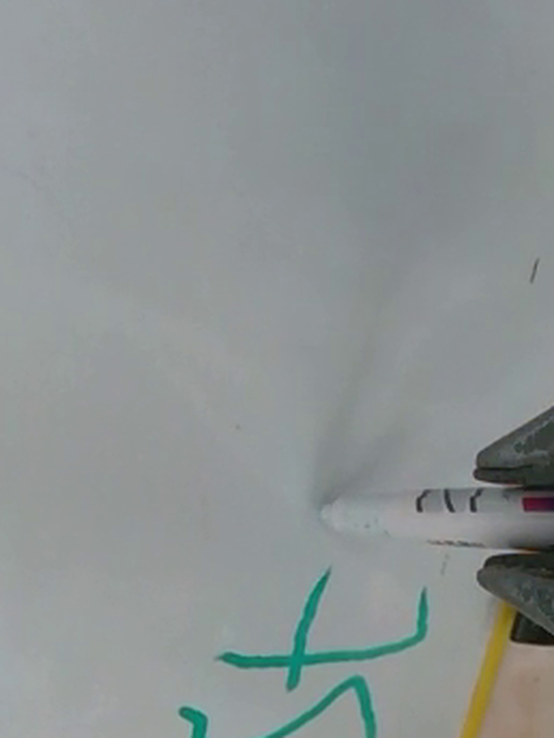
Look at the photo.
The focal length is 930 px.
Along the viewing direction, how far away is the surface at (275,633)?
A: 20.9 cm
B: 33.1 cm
A
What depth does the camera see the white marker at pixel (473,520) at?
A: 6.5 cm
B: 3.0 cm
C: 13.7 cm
C
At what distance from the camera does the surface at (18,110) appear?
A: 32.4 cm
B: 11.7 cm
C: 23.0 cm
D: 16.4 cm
D
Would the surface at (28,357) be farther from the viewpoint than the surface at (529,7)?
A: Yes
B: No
B
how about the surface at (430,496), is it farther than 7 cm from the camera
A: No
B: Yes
B
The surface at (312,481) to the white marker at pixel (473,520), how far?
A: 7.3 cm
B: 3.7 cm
A
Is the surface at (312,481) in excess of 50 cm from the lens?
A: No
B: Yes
A
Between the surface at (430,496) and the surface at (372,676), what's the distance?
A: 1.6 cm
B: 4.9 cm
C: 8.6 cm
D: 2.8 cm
C
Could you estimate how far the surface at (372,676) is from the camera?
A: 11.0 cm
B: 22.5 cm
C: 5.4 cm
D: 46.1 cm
B
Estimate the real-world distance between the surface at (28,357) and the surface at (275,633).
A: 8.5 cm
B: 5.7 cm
A
